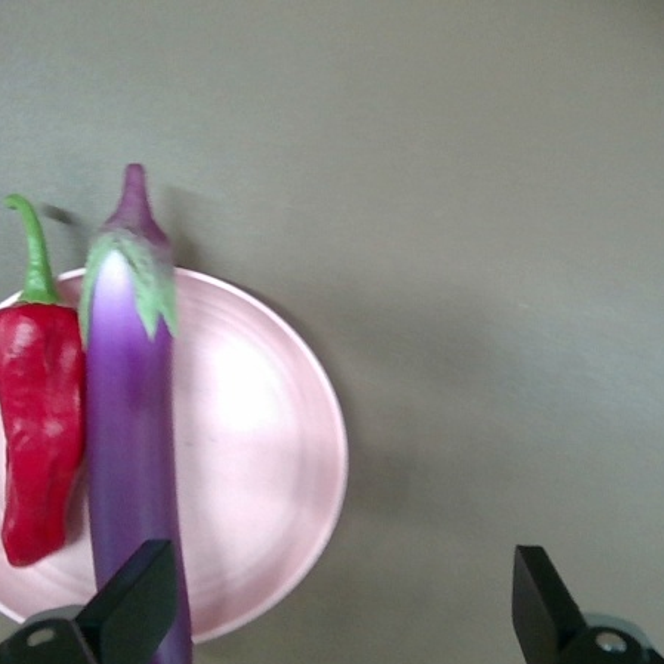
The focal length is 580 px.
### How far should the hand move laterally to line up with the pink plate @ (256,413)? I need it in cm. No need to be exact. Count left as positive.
6

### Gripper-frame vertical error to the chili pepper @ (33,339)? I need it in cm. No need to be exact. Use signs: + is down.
-6

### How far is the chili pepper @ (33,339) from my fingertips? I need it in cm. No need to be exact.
17

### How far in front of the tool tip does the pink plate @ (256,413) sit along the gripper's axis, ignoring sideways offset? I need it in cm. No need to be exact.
14

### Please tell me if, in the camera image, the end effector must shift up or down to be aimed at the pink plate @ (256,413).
up

